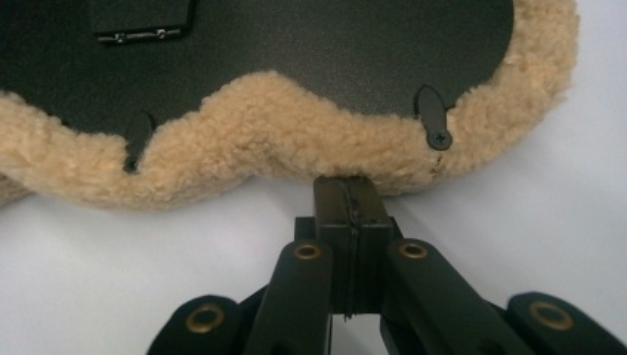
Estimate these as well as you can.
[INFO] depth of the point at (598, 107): 15 centimeters
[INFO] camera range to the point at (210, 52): 12 centimeters
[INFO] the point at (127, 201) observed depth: 11 centimeters
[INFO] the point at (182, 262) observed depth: 14 centimeters
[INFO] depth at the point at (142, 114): 11 centimeters
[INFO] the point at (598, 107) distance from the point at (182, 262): 20 centimeters
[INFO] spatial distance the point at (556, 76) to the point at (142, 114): 14 centimeters
